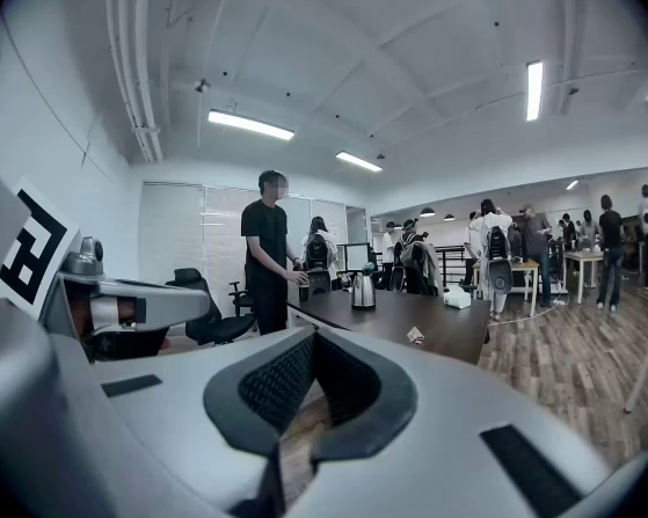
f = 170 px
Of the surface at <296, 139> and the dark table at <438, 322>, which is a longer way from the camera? The surface at <296, 139>
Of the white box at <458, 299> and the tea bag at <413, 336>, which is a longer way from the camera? The white box
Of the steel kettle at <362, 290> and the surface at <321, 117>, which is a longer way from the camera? The surface at <321, 117>
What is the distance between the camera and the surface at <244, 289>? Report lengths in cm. 303.0 cm
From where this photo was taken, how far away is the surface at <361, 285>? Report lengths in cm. 106.4 cm
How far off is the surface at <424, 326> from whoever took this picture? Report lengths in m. 0.733 m
